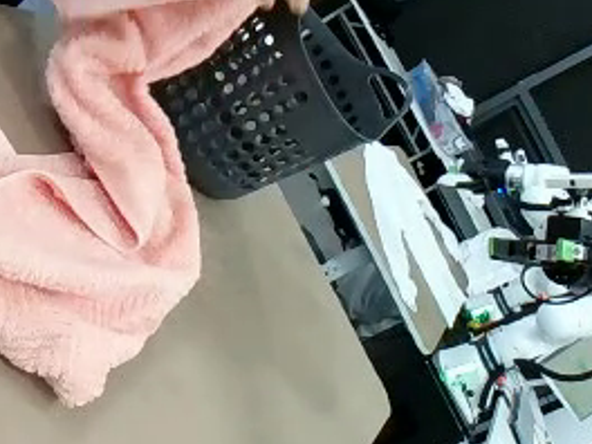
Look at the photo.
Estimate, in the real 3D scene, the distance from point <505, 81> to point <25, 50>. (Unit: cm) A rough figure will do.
424
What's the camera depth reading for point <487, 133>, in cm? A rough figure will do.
474
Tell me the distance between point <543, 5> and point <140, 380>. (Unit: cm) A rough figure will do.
438
